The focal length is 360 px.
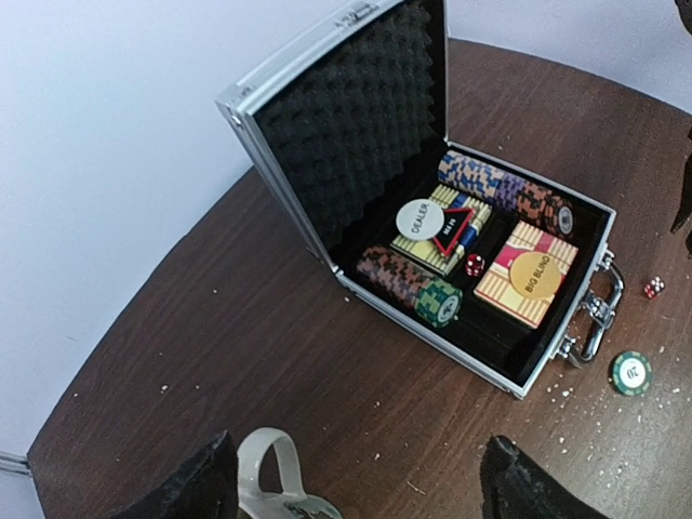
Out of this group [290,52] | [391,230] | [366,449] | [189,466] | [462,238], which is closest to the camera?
[189,466]

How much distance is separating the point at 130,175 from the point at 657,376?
64.1 centimetres

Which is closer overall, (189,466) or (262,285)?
(189,466)

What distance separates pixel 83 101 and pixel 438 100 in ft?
1.357

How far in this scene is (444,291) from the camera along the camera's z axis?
0.299 m

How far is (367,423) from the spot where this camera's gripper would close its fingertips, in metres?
0.229

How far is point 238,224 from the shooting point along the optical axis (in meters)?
0.483

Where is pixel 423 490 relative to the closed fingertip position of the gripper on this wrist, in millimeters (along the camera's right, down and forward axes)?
(55, 130, 169)

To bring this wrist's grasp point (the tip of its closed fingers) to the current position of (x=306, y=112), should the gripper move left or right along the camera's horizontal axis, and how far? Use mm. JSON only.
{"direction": "left", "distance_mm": 34}

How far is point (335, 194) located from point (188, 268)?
0.927 feet

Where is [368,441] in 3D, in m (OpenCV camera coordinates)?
(0.011, 0.151, 0.297)

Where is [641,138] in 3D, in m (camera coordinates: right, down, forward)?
(0.376, -0.173, 0.355)

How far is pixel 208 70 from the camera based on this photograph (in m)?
0.424

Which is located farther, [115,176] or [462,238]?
[115,176]

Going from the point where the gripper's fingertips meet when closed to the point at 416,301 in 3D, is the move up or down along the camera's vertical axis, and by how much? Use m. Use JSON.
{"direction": "up", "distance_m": 0.027}

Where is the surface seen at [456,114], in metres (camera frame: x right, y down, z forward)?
(0.142, -0.219, 0.465)

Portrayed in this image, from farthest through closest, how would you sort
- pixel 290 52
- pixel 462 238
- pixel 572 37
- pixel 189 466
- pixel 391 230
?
pixel 572 37
pixel 391 230
pixel 462 238
pixel 290 52
pixel 189 466

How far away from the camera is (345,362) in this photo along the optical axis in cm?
34.1

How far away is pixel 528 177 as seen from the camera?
34.5 centimetres

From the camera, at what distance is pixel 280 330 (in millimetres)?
380

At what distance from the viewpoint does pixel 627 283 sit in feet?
0.940

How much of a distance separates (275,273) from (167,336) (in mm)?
173

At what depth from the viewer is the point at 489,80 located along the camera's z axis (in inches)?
19.10

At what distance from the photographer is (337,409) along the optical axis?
320 millimetres

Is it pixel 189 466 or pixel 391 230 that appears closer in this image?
pixel 189 466

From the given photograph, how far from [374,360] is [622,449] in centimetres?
24.2

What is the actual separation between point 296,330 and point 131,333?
274 mm
